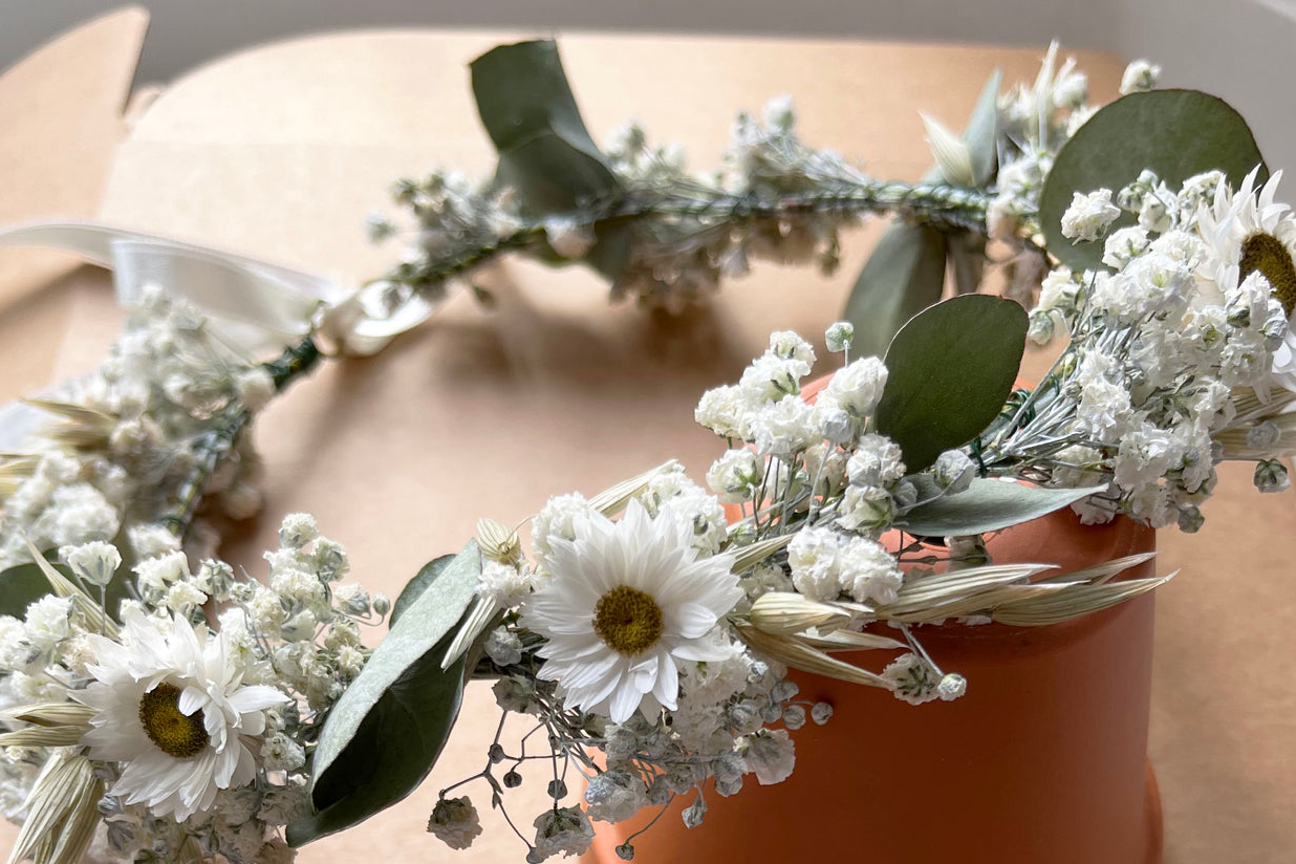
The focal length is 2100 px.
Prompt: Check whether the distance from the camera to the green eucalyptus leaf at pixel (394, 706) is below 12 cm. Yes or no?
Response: no

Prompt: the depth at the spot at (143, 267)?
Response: 43.1 cm

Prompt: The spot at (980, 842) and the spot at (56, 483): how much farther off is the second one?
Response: 6.3 cm

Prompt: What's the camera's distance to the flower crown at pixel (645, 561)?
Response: 27.5 cm

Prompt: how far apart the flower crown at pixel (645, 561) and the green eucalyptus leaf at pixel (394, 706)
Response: 4.2 cm

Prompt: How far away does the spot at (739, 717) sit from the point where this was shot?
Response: 28.3 cm

